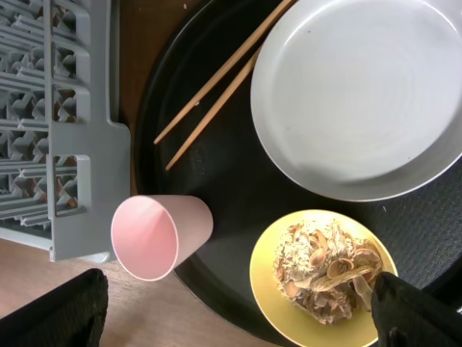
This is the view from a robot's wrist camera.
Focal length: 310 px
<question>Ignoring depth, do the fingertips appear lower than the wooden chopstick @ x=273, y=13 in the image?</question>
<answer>yes</answer>
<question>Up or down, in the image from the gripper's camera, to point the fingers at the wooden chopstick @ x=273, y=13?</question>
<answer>up</answer>
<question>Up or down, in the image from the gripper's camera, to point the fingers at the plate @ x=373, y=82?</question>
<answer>up</answer>
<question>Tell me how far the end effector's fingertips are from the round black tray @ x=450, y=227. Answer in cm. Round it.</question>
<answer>about 24 cm</answer>
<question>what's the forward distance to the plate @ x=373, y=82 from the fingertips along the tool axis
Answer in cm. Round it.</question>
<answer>about 21 cm</answer>
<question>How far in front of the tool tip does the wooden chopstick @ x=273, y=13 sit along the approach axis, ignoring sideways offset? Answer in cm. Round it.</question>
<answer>about 26 cm</answer>
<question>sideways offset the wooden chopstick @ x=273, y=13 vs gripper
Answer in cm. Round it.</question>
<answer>right: 3 cm</answer>
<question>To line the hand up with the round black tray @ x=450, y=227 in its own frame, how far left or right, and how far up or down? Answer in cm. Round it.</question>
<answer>right: 17 cm, down: 8 cm</answer>
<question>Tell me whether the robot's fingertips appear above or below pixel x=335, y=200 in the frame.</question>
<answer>below</answer>
